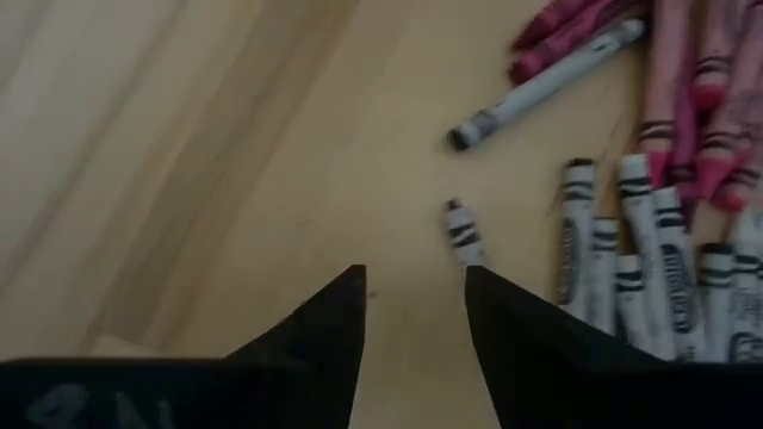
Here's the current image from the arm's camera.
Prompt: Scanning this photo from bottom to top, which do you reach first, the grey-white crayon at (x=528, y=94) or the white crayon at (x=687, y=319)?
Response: the white crayon

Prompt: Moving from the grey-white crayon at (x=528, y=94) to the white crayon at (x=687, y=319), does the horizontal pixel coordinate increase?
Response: yes

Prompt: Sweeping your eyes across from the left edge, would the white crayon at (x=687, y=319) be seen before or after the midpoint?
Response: after

